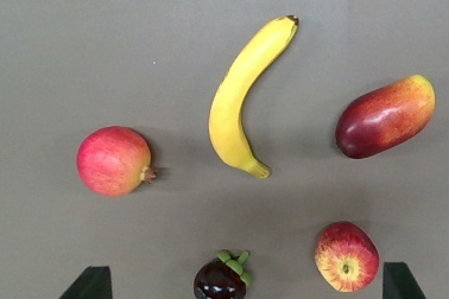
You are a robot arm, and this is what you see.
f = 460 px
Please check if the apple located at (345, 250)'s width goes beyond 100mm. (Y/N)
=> N.
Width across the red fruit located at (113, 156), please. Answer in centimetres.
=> 7.6cm.
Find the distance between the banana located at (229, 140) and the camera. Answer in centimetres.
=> 51.4cm.
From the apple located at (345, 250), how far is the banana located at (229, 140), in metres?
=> 0.174m.
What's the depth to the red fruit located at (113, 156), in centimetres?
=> 48.5cm.
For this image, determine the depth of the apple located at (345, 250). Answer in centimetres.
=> 49.6cm.
